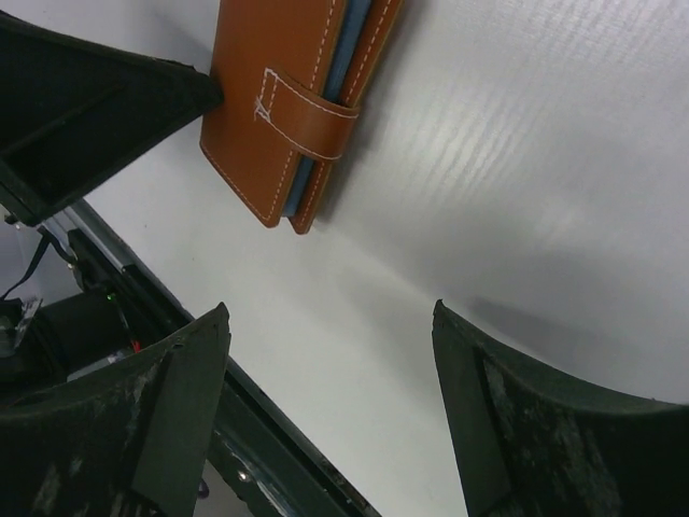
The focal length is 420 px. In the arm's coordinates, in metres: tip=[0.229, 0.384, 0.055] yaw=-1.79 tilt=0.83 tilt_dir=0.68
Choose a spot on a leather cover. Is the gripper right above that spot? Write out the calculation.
Leather cover: pixel (273, 43)
Going straight down, the gripper lands at: (391, 281)
Gap right in the image: about -0.035 m
Gap up in the image: about 0.089 m
Image right, in the arm's axes = (cos(yaw), sin(yaw)) = (cos(-1.79), sin(-1.79)) = (-0.217, -0.976)
Image up, in the arm's axes = (-sin(yaw), cos(yaw)) = (0.976, -0.217)
Move = gap right * image right + gap up * image up = -0.035 * (-0.217, -0.976) + 0.089 * (0.976, -0.217) = (0.094, 0.015) m
Target = tip + move = (0.229, 0.384) + (0.094, 0.015) = (0.323, 0.399) m
Length of the move = sqrt(0.094^2 + 0.015^2) = 0.095 m
Lined up (within 0.02 m)? 0.095 >= 0.02, so no
